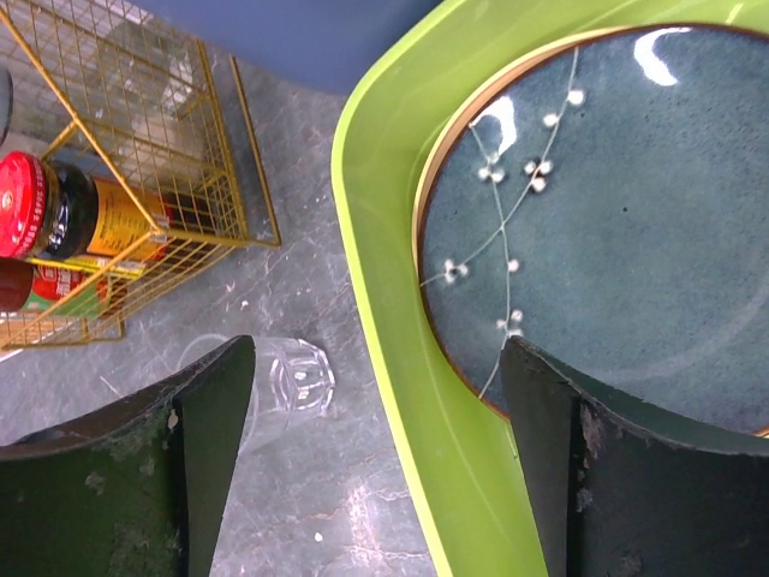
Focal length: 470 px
Q: How far is it from the fingertips to the green tray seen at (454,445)?
A: 13.8 cm.
Q: How far is it from the fingertips to the plate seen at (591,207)?
A: 16.6 cm.
